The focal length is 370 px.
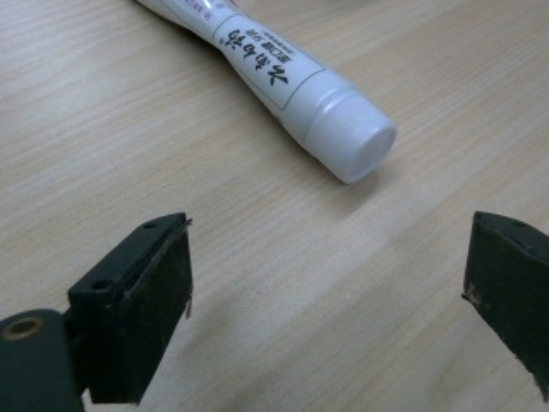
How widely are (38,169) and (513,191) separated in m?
0.184

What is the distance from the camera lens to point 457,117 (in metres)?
0.160

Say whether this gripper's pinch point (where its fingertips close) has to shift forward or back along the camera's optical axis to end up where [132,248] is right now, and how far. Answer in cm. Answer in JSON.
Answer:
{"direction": "back", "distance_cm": 3.5}

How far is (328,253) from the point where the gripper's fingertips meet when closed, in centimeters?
1.7

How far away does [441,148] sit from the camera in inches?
5.94

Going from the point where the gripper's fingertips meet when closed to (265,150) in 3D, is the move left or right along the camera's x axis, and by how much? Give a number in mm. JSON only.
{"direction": "left", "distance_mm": 21}

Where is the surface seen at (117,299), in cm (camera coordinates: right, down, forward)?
(-2.6, 1.6, 6.4)

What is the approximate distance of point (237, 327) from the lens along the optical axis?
115mm

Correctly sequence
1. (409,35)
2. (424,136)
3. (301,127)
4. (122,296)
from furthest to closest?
(409,35) > (424,136) > (301,127) > (122,296)

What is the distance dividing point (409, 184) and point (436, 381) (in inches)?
2.76

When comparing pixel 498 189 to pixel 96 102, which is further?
pixel 96 102

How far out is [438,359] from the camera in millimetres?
109

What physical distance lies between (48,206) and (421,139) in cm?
14.6

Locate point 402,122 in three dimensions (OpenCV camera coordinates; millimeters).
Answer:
(56, -36, 159)

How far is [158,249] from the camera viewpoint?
79 mm

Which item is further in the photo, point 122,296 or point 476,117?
point 476,117

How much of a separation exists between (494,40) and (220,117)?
0.152m

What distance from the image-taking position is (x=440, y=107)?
163 mm

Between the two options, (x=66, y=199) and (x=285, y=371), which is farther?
(x=66, y=199)

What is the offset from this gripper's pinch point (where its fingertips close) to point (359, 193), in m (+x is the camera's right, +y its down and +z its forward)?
(0.015, -0.012, 0.028)

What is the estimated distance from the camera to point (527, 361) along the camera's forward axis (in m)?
0.070

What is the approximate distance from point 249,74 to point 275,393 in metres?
0.110

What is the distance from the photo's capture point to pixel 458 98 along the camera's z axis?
166mm

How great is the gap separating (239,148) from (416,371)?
0.333ft

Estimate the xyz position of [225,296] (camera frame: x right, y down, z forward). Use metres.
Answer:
(-0.015, 0.029, 0.120)

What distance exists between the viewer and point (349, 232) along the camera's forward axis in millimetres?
131

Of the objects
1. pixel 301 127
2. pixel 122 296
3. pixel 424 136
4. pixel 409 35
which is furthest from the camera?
pixel 409 35
